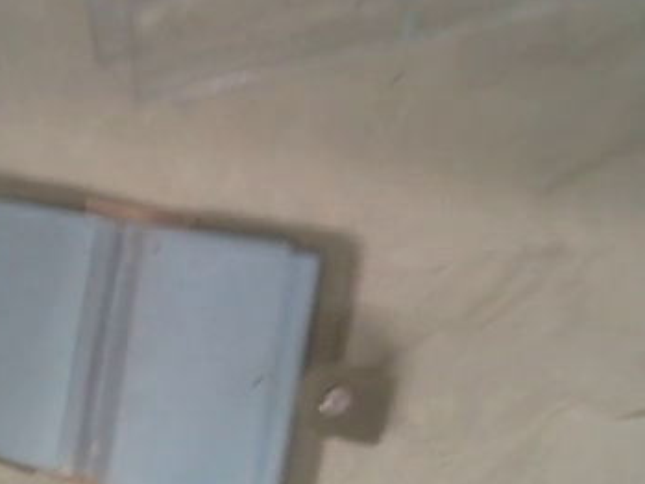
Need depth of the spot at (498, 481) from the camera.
23.6 cm

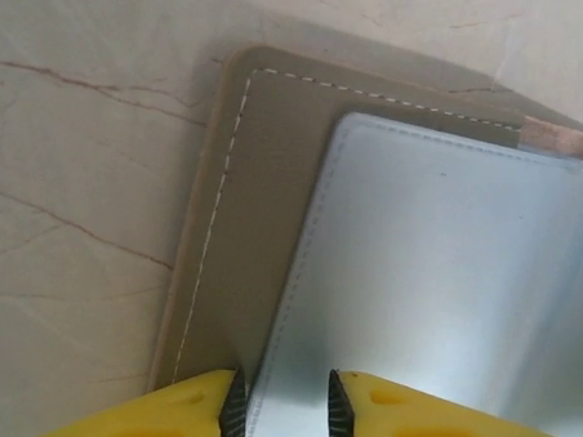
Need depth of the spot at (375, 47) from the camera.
8.4 cm

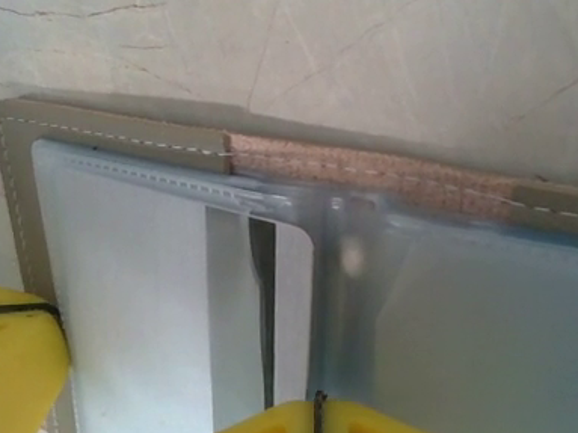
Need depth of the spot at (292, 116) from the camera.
9.1 cm

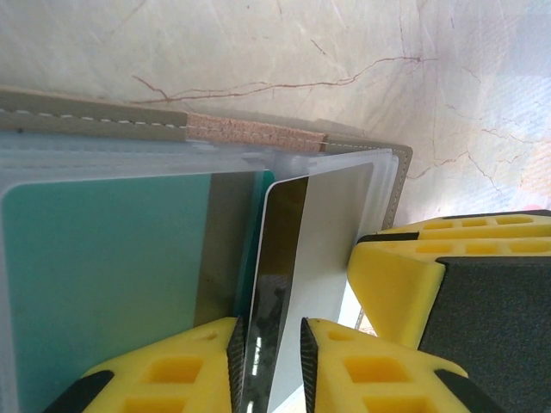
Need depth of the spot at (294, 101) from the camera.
9.1 cm

